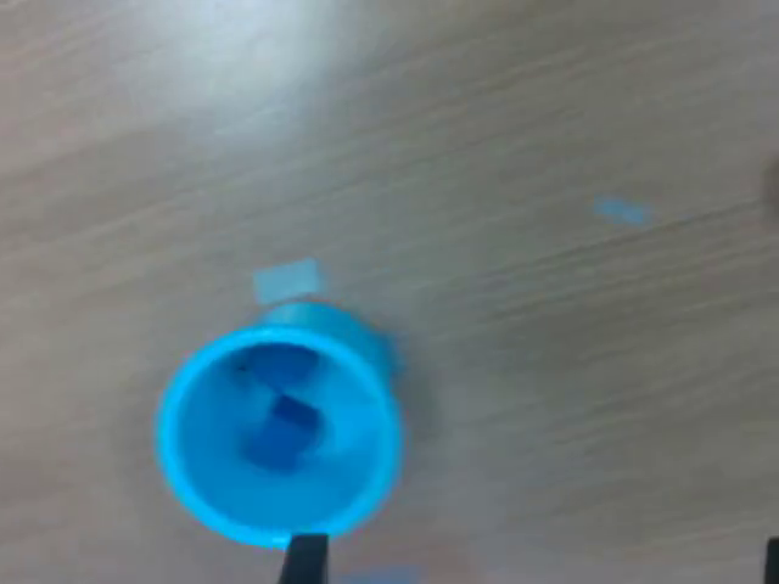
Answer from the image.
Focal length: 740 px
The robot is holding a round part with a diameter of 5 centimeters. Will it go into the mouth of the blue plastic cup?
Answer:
Yes
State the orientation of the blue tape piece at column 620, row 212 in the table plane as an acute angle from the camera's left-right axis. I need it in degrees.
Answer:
Approximately 14°
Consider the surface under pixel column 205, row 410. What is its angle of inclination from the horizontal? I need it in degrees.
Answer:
Approximately 82°
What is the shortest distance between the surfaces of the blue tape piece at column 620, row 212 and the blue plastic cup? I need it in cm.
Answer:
Approximately 12 centimeters
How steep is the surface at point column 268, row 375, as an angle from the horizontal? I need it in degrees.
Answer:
Approximately 2°
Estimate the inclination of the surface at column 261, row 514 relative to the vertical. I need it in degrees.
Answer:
Approximately 1°
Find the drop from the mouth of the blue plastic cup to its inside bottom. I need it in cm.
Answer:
Approximately 7 centimeters
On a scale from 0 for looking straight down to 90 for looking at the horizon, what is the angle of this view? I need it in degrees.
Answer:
Approximately 16°
